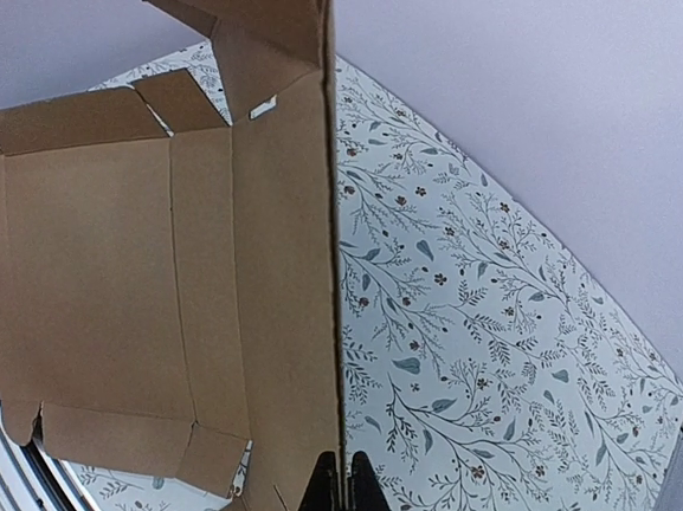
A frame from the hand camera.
Question: Please report the distance between the lens and the surface at (385, 399). Measure in cm. Roughly is fine. Don't use digits.
Answer: forty-one centimetres

Question: Verify: the surface at (618, 21) has smaller depth from the camera than the surface at (412, 149). Answer yes or no.
Answer: yes

Question: Could you estimate how far the surface at (618, 232) is from the camera, in cm? Roughly is fine. Don't use digits.
Answer: fifty-one centimetres

Question: How far is the surface at (618, 232) located from the surface at (412, 149), in cm? Roughly is fine. Don't use digits.
Answer: thirty-five centimetres

Question: Estimate depth: the surface at (116, 466). Measure in cm. Roughly is fine. Don't use digits.
Answer: twenty-nine centimetres

Question: What is the depth value of the surface at (481, 52), in cm? Roughly is fine. Don't use digits.
Answer: fifty-two centimetres

Question: Measure the surface at (481, 52) to the surface at (618, 21), straight line. Measure in cm. Roughly is fine. Don't use digits.
Answer: twenty-one centimetres

